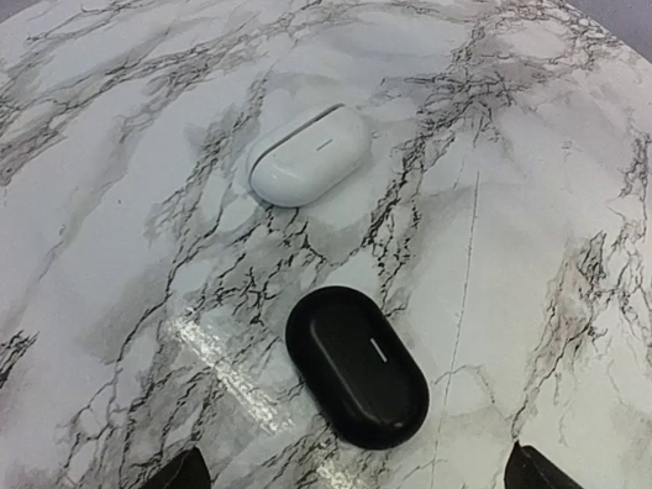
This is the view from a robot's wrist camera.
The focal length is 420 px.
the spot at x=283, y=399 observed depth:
15.6 cm
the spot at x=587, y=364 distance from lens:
17.0 cm
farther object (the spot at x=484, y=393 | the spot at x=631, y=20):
the spot at x=631, y=20
